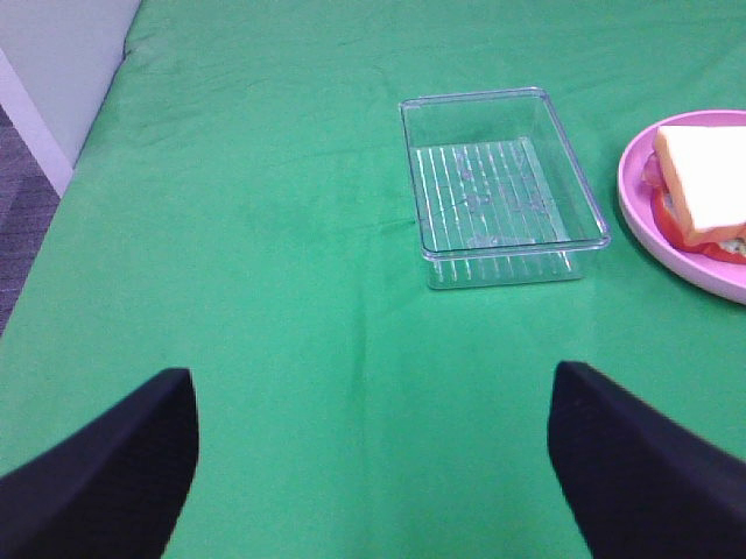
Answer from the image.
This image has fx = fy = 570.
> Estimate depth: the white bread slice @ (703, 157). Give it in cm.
about 44.5 centimeters
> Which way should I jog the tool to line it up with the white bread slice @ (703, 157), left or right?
right
